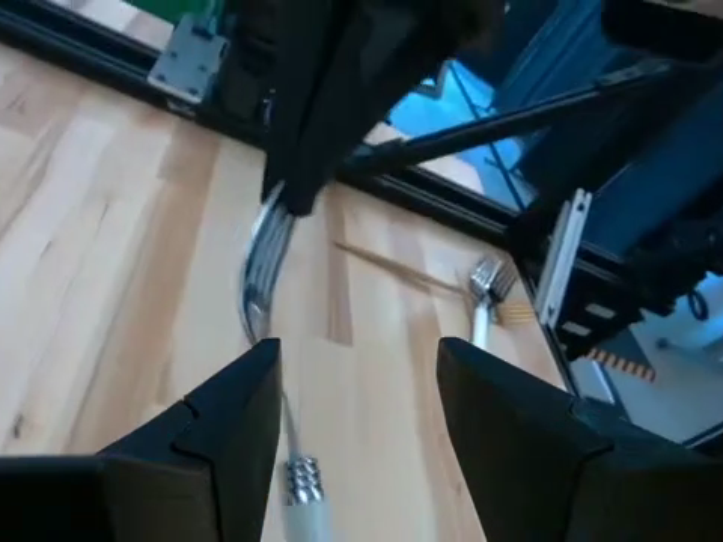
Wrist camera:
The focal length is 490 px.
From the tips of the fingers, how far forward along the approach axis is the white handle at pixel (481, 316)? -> 12.5 in
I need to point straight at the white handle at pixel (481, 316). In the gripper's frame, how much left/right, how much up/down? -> Right: 5.6 in; down: 5.3 in
